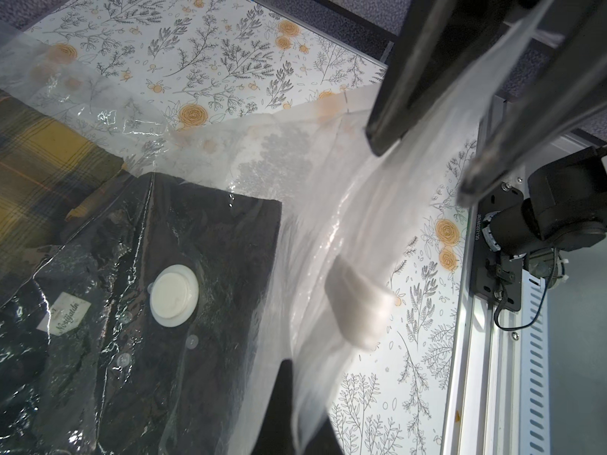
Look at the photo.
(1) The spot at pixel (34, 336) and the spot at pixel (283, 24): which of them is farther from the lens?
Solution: The spot at pixel (283, 24)
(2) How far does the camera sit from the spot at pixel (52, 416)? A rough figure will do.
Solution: Approximately 7in
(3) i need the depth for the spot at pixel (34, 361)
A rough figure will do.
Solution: Approximately 8in
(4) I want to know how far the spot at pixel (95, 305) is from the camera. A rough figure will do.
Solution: Approximately 9in
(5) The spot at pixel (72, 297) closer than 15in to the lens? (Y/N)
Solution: Y
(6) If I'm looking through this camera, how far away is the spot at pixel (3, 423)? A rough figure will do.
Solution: Approximately 7in
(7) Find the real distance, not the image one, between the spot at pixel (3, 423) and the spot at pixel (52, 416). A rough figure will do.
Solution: Approximately 1in
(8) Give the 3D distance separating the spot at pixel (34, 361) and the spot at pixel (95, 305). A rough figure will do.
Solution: Approximately 2in
